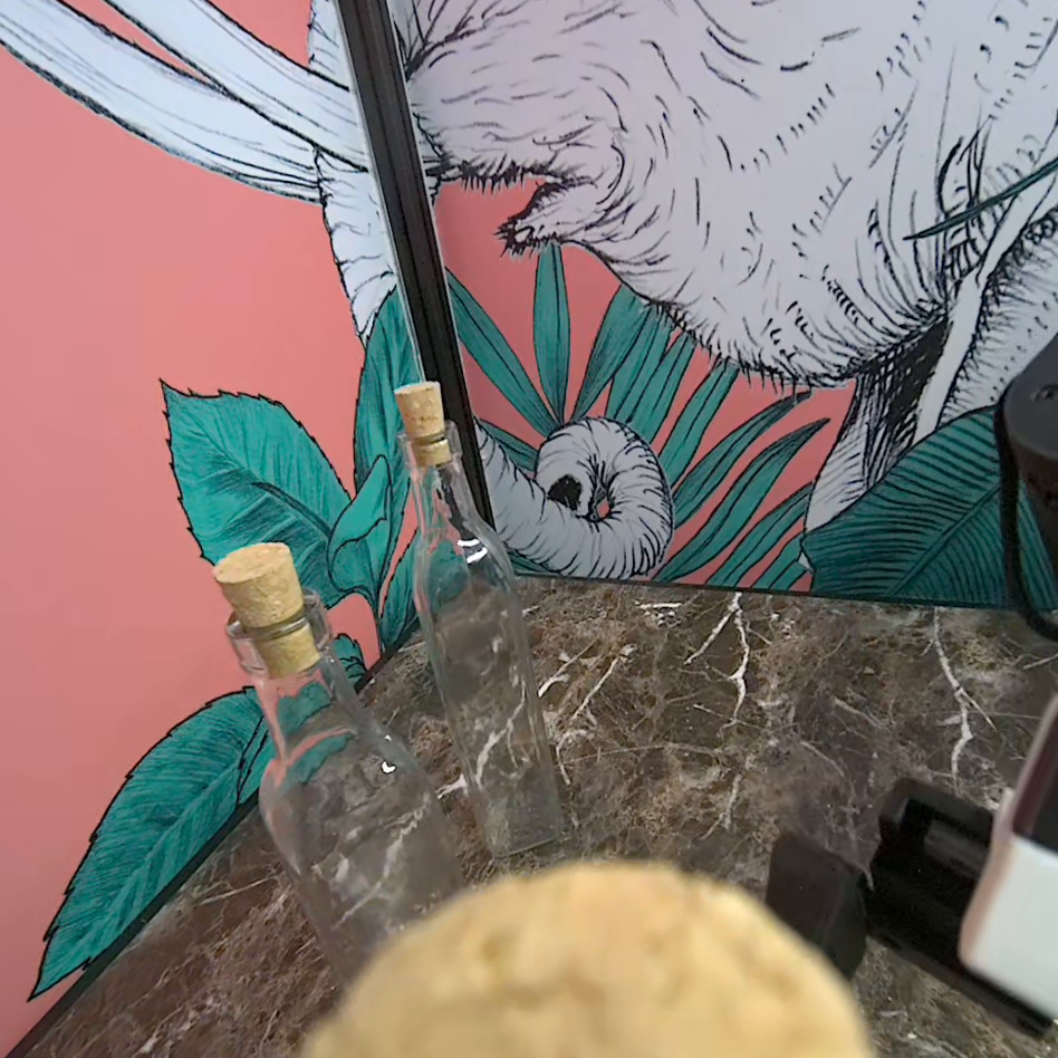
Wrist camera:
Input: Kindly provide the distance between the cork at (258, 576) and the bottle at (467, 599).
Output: approximately 180 mm
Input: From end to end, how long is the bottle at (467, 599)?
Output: approximately 269 mm
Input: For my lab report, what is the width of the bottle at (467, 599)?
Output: approximately 56 mm
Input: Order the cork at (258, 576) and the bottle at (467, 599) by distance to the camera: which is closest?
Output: the cork
